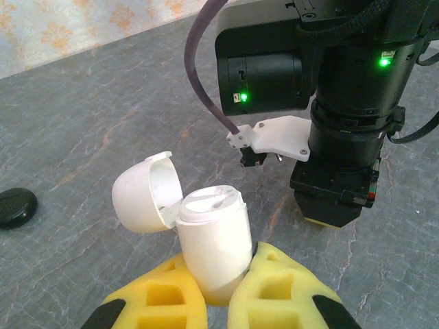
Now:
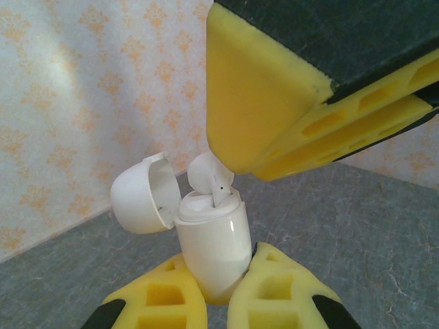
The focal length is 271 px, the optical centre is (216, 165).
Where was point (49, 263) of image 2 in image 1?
[25, 93]
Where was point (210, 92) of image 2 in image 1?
moved
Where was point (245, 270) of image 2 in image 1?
moved
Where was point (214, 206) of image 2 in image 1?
moved
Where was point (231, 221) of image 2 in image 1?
moved
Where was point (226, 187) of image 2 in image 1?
moved
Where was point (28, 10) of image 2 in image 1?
out of view
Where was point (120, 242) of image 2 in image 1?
[104, 80]
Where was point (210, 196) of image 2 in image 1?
moved
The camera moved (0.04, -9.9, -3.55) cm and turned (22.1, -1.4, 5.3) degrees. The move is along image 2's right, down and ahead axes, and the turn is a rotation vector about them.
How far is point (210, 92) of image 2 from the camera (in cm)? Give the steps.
In image 1: it moved, so can't triangulate
Estimated depth ≈ 7.0 cm
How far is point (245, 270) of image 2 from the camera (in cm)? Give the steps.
In image 1: it moved, so can't triangulate
Estimated depth ≈ 8.1 cm
